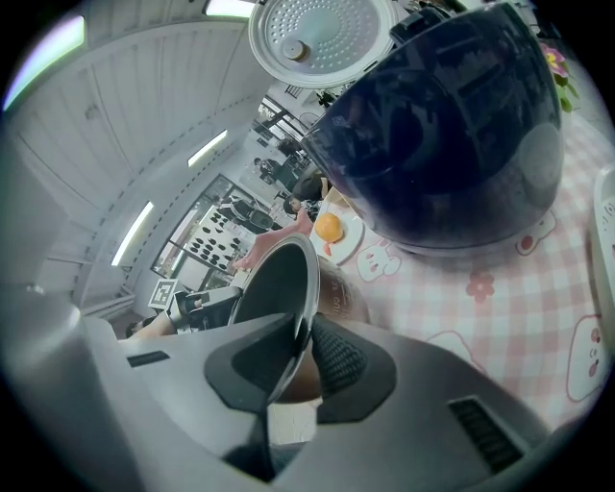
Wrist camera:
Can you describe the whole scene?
A gripper is holding the rim of a metallic cup or pot above a table with a pink and white checked cloth. A dark blue appliance with an open lid and a plate with an orange item are also on the table. In the background is a large white room with strip lights on the ceiling and people in the distance.

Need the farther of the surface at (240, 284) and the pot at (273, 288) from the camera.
the surface at (240, 284)

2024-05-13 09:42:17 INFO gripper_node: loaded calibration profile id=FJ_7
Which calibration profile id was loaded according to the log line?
The loaded calibration profile id was FJ_7.

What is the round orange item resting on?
A white plate.

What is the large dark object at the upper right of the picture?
A dark blue rice cooker with its lid open.

